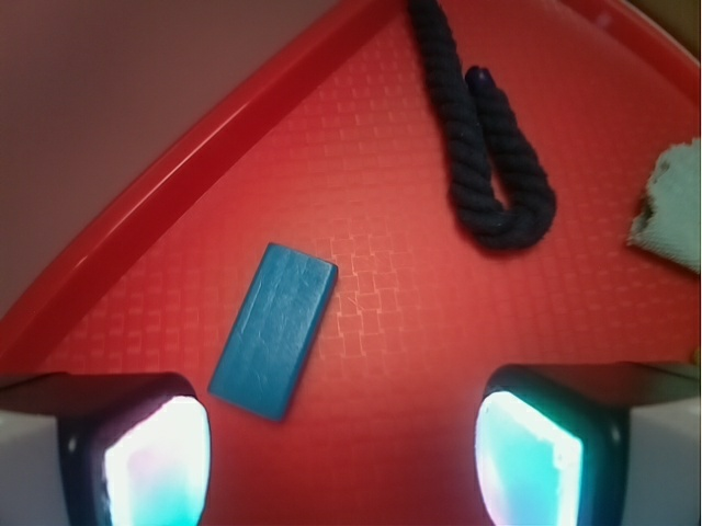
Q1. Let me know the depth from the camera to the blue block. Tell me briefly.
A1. 13.8 cm.

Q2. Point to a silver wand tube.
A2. I can't see the silver wand tube here.

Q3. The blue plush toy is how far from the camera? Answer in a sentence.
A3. I can't spot any blue plush toy.

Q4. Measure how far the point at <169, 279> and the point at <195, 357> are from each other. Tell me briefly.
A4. Somewhere around 3.6 cm.

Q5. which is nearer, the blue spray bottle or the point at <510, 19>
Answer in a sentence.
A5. No blue spray bottle in view, so I can't say.

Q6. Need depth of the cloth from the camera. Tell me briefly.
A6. Maybe 15.7 cm.

